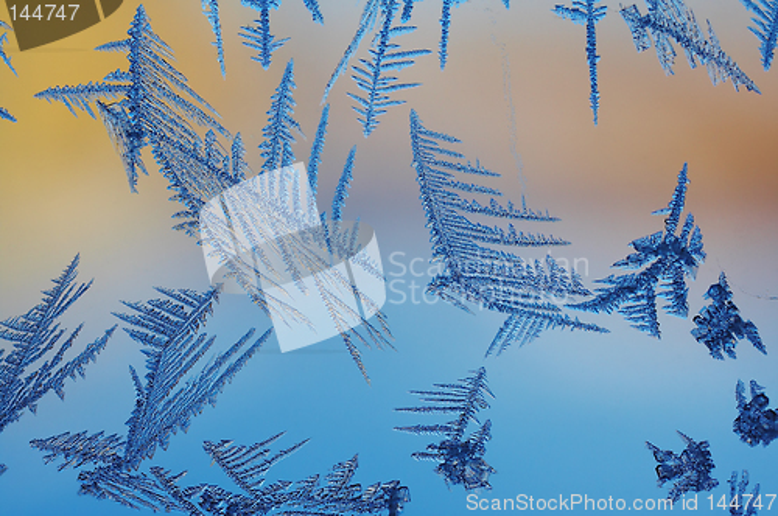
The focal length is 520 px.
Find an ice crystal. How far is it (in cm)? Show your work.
Location: (483, 260)
Endpoints: (411, 111), (545, 328)
Apparent span = √((545 - 411)² + (328 - 111)²) = 255 px
Actual span ≈ 2.4 cm
Depth = focal length · actual span / apparent span = 520 · 2.4 / 255 = 4.9 cm
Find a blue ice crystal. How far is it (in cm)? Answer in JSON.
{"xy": [724, 324], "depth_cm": 4.6}
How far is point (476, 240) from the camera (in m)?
0.05
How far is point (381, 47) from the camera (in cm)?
5.2
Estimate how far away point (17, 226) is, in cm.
5.5
